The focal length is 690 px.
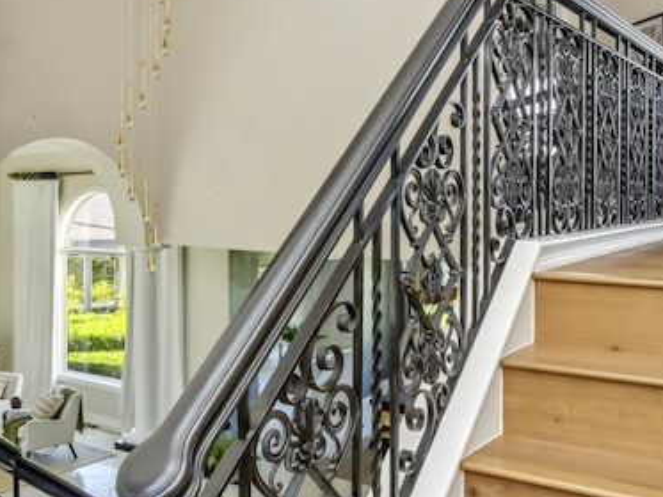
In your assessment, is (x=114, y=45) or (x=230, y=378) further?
(x=114, y=45)

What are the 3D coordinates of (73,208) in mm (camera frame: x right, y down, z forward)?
(-3908, -608, 10247)

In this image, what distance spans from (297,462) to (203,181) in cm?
514

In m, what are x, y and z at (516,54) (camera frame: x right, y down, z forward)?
(0.54, -0.57, 1.99)

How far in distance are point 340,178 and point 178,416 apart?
50cm

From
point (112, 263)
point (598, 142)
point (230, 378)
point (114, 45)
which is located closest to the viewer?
point (230, 378)

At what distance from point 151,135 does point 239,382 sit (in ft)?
18.4

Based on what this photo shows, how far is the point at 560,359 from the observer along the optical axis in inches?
66.4

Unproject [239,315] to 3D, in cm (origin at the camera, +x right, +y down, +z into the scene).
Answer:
(-14, 10, 101)

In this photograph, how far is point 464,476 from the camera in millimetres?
1516

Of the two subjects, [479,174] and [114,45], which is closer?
[479,174]

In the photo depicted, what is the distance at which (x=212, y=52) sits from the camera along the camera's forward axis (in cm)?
603

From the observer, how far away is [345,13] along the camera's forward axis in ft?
17.5

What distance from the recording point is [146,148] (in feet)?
20.2

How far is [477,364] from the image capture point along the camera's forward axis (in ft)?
5.36

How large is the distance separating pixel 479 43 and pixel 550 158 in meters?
0.56

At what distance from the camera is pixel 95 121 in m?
5.61

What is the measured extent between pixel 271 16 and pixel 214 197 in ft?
5.38

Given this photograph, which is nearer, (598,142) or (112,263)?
(598,142)

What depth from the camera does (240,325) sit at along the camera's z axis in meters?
0.98

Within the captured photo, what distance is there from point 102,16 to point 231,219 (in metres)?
2.03

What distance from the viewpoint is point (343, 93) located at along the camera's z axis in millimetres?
5361

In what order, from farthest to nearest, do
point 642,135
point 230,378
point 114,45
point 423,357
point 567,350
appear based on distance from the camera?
point 114,45, point 642,135, point 567,350, point 423,357, point 230,378
